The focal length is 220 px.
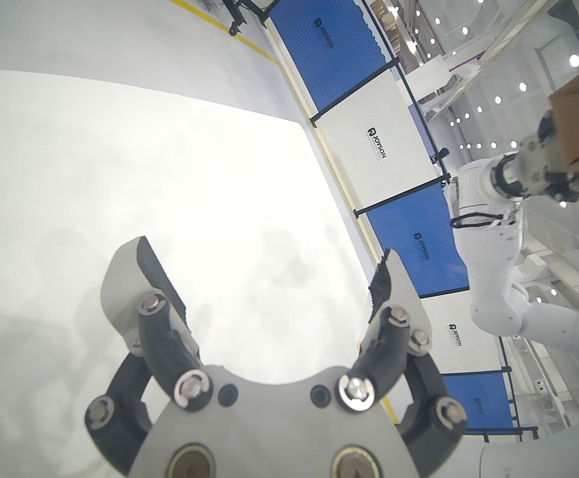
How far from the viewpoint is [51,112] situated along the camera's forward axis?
0.539ft

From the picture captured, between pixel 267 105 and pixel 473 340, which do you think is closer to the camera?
pixel 267 105

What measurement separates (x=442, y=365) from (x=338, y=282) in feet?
13.490

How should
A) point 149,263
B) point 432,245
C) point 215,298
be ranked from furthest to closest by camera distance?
point 432,245 > point 215,298 > point 149,263

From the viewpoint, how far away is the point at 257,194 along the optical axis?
373 millimetres

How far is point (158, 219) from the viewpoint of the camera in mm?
217

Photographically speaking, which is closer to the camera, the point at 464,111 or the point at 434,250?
the point at 434,250

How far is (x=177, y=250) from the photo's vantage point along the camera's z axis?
224 mm

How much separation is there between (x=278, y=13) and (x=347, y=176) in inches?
89.77

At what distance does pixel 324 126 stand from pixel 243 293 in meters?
3.212

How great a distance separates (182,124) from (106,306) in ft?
0.922

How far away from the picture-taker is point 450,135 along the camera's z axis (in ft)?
14.743

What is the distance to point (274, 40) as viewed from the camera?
8.996 feet

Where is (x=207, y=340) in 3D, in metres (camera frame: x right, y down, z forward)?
(-0.072, 0.101, 0.221)

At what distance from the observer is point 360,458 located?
0.150ft

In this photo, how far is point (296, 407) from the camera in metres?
0.052

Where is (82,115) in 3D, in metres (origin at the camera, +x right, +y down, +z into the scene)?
(-0.178, -0.117, 0.184)

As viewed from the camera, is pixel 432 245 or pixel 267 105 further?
pixel 432 245

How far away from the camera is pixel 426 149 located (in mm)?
2451

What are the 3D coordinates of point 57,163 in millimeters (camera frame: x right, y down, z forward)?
(-175, -64, 160)

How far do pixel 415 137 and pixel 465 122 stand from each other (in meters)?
3.329

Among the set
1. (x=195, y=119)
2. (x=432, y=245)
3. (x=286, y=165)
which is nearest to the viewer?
(x=195, y=119)

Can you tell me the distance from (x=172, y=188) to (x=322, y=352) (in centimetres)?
36.6
